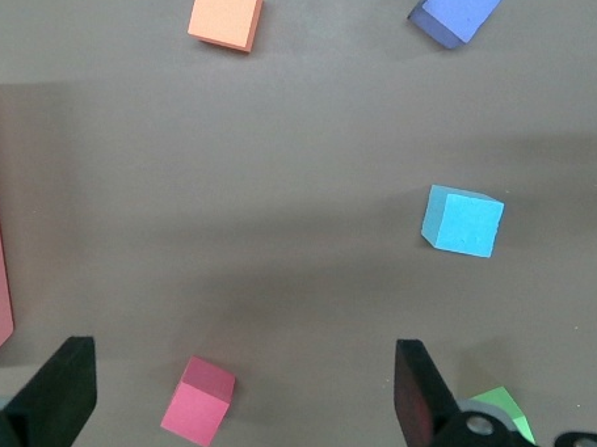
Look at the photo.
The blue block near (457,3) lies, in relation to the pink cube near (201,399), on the right side of it in the image.
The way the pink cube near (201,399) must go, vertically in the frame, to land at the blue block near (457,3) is up.
